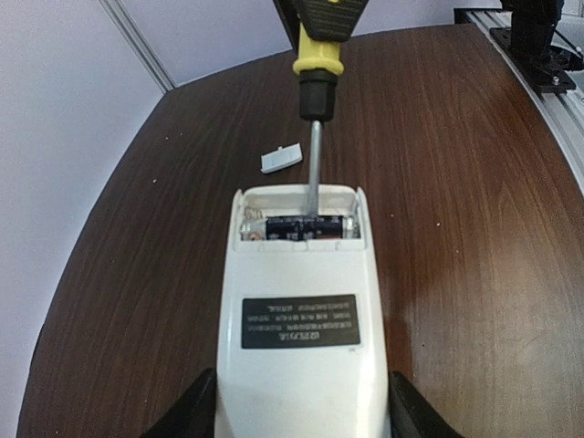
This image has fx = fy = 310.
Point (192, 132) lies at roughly 19 inches from the camera.
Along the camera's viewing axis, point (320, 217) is 5 inches out.
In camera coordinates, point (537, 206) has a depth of 9 inches.
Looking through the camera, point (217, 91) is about 21 inches away.
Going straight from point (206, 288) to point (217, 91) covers 16 inches.
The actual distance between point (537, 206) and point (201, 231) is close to 14 inches.
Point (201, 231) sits 13 inches from the camera.
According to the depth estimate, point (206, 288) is 11 inches from the camera.
